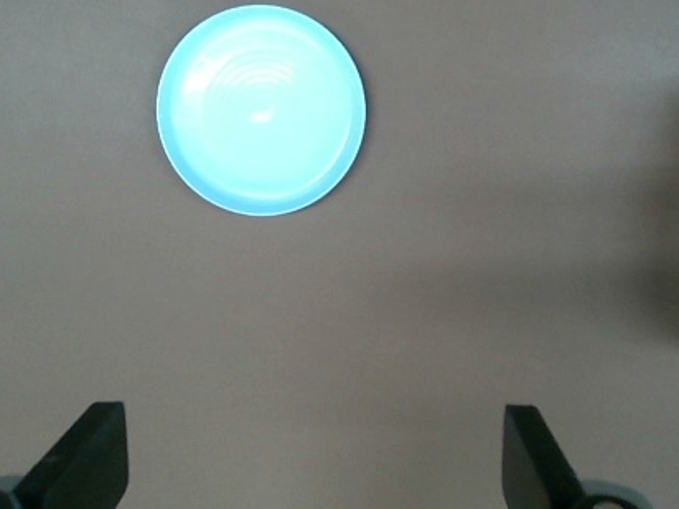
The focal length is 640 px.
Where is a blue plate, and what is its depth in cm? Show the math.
Pixel: (259, 106)
Edge pixels: (261, 5), (261, 214)
Size in pixels = 214 − 5 = 209 px
Actual size ≈ 18.5 cm
Distance = focal length × actual size ÷ size in pixels = 640 × 18.5 ÷ 209 = 56.7 cm
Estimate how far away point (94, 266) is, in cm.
60.3
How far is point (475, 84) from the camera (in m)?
0.576
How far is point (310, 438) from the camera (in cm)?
62.1
